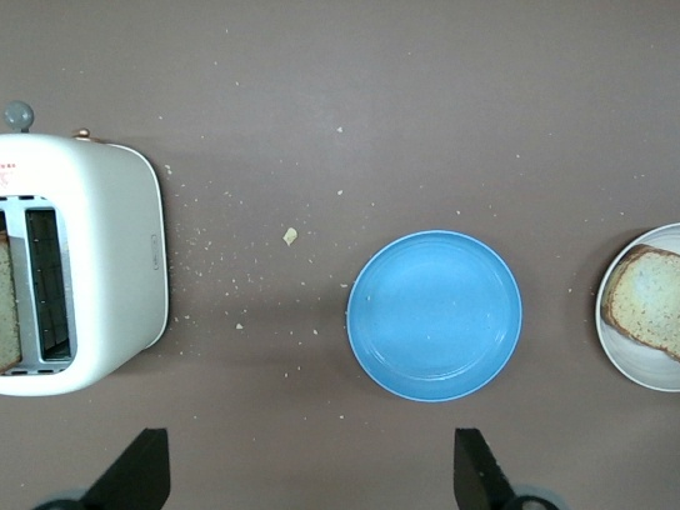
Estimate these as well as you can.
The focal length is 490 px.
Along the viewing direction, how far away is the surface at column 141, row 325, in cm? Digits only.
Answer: 48.4
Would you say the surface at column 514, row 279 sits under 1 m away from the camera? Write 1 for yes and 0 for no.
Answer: 1
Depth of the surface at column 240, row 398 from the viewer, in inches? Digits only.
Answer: 22.8
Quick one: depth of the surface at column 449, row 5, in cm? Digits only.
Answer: 52.7
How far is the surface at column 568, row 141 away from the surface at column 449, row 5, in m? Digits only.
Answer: 0.202
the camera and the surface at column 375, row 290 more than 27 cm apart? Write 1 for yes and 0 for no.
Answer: 1
